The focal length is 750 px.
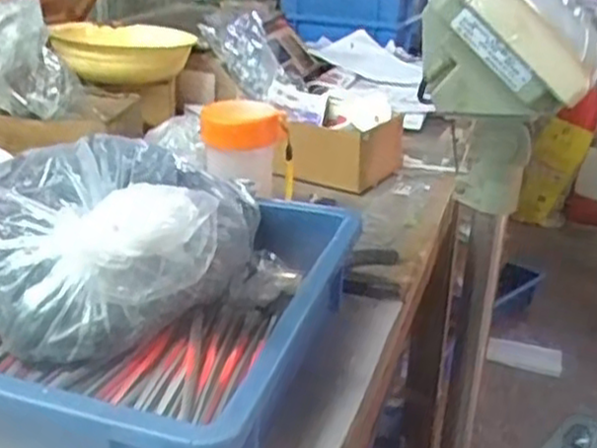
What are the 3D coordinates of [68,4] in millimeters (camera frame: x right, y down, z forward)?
(-426, -407, 1390)

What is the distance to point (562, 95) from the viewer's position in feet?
1.998

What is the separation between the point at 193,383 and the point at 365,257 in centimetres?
30.6

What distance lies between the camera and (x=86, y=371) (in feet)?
1.453

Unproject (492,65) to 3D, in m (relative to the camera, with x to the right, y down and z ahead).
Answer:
(0.162, -0.132, 0.625)

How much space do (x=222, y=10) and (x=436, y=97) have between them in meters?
1.004

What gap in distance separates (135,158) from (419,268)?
30.1cm

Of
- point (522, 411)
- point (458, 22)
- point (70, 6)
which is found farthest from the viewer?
point (522, 411)

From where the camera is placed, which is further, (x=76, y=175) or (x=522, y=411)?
(x=522, y=411)

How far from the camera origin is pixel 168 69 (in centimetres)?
103.8

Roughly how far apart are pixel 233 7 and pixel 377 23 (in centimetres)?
30.7

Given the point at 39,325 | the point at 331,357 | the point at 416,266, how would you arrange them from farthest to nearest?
the point at 416,266 → the point at 331,357 → the point at 39,325

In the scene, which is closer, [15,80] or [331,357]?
[331,357]

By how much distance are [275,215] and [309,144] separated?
8.65 inches

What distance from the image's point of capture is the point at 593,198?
2247 millimetres

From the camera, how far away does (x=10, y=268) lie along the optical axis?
44.3cm

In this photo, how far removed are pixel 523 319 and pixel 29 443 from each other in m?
1.573

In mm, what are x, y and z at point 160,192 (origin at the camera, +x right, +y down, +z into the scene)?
(-78, -18, 425)

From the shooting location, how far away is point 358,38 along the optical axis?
4.825 feet

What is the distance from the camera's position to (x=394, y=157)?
0.932 m

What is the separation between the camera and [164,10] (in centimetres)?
160.6

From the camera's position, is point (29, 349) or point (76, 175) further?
point (76, 175)

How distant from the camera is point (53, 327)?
43.2 centimetres
